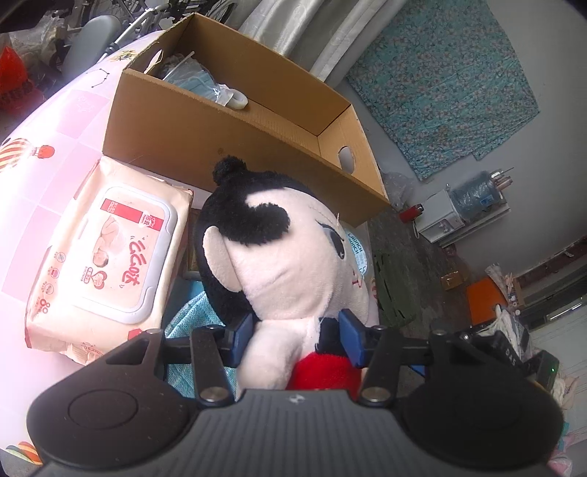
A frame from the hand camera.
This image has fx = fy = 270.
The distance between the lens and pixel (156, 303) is 0.19 m.
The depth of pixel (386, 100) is 1.49 m.
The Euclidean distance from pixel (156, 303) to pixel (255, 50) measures 0.47 m.
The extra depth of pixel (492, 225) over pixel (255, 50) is 1.74 m.
